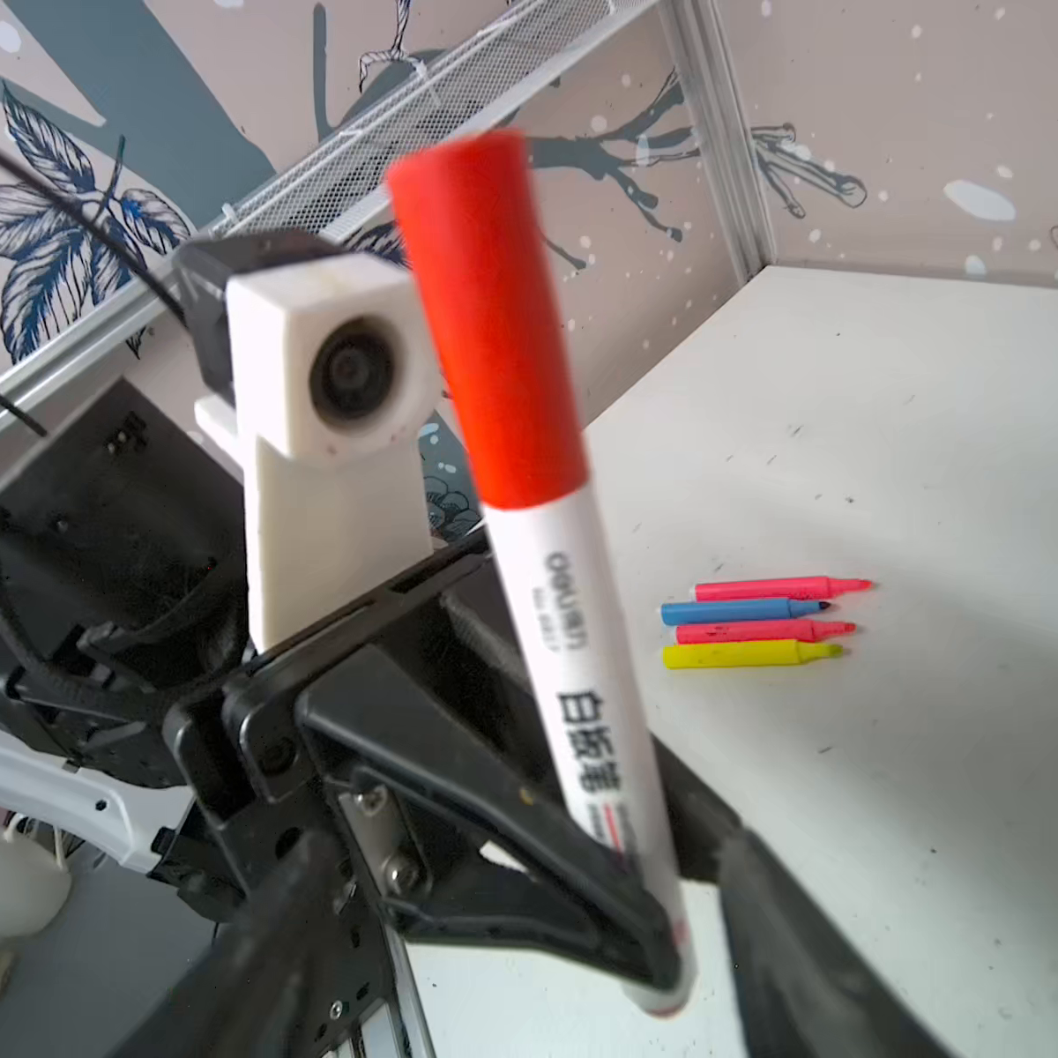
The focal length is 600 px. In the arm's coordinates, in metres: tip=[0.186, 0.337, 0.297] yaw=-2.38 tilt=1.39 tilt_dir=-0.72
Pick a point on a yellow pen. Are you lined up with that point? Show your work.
Yellow pen: pixel (771, 651)
Where the gripper would land if lowered straight down: (528, 863)
Error right in the picture ≈ 0.056 m
Error up in the picture ≈ 0.221 m
Picture right, in the arm's axes = (cos(yaw), sin(yaw)) = (cos(-2.38), sin(-2.38)) = (-0.724, -0.690)
Picture up, in the arm's axes = (-sin(yaw), cos(yaw)) = (0.690, -0.724)
Move = error right × picture right + error up × picture up = 0.056 × (-0.724, -0.690) + 0.221 × (0.690, -0.724) = (0.112, -0.199) m
Target = tip + move = (0.186, 0.337) + (0.112, -0.199) = (0.298, 0.138) m
Length of the move = √(0.112² + (-0.199)²) = 0.228 m
Lined up (within 0.02 m)? 0.228 ≥ 0.02, so no
